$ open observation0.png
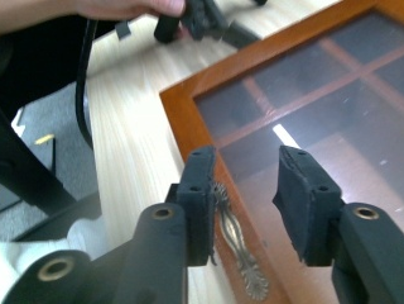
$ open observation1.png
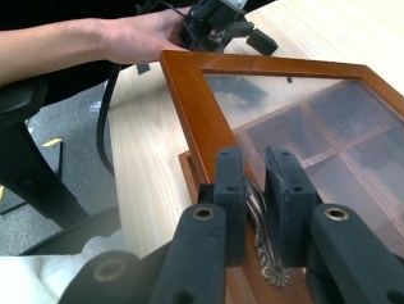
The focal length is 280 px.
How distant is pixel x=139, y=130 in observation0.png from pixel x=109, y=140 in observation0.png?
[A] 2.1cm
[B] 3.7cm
[B] 3.7cm
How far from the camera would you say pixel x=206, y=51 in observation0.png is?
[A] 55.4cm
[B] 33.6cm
[B] 33.6cm
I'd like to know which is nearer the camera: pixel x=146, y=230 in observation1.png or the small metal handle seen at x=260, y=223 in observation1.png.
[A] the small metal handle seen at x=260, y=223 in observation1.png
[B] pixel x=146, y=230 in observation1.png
[A] the small metal handle seen at x=260, y=223 in observation1.png
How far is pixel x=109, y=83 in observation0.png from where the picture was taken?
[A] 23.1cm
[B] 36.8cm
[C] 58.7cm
[B] 36.8cm
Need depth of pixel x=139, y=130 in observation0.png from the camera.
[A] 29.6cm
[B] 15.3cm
[A] 29.6cm
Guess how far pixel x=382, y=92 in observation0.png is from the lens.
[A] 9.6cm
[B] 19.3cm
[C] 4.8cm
[B] 19.3cm
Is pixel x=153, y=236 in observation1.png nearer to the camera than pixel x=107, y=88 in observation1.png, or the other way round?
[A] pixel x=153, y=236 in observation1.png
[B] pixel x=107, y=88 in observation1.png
[A] pixel x=153, y=236 in observation1.png
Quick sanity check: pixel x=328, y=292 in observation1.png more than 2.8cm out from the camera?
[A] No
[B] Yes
[B] Yes
